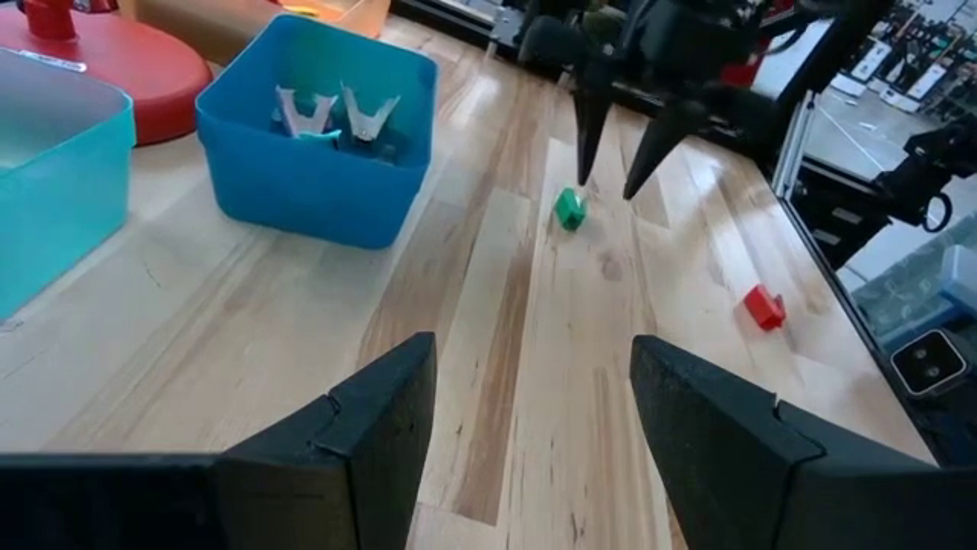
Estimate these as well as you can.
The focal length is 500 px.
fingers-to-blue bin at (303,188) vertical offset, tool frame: 0.009 metres up
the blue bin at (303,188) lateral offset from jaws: 0.118 metres left
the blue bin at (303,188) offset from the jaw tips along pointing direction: 0.183 metres
